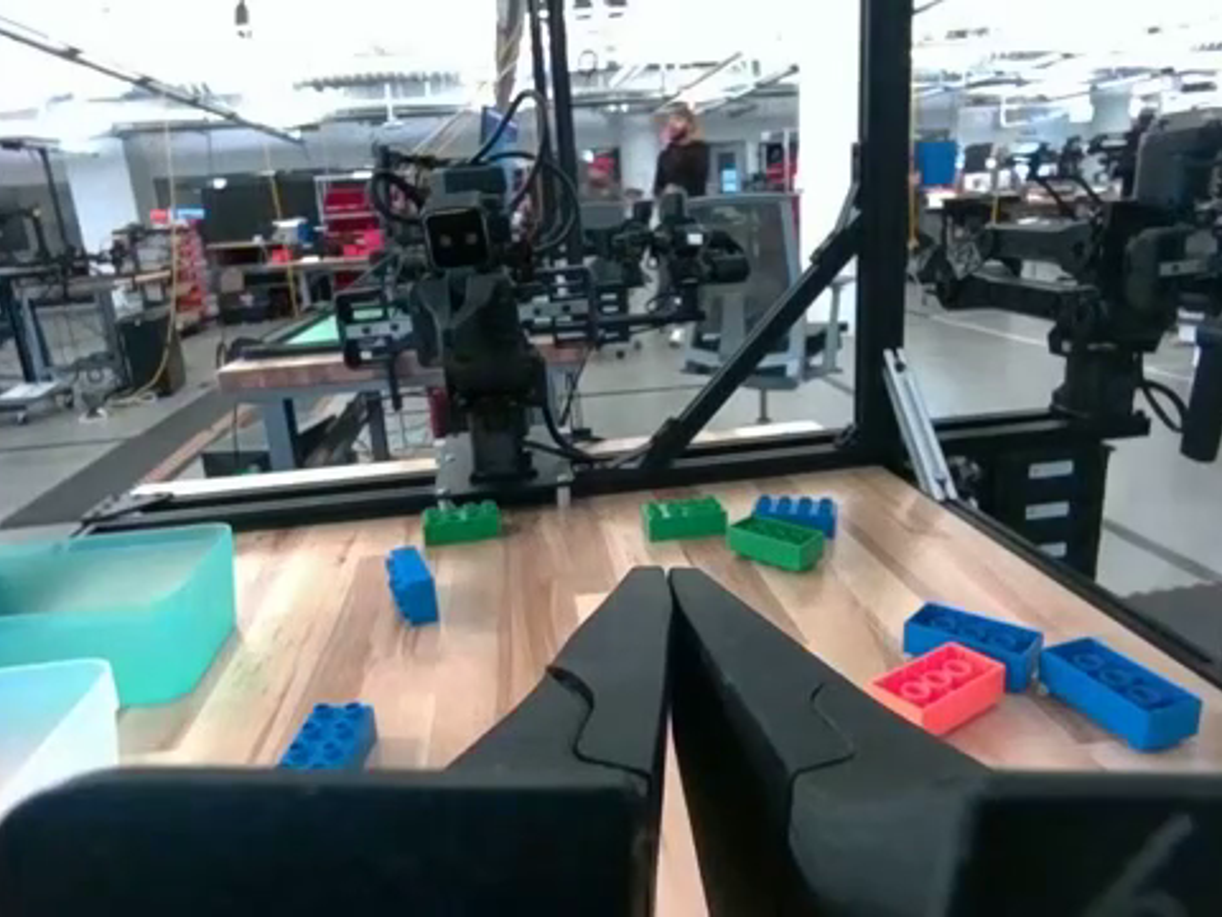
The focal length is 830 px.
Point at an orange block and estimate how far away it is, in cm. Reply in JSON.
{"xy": [940, 689], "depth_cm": 39.3}
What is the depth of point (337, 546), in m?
0.679
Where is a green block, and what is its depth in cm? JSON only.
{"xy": [777, 543], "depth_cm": 57.7}
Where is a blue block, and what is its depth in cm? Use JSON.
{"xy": [1103, 686], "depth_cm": 38.4}
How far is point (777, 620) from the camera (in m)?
0.512
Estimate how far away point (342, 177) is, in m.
4.384
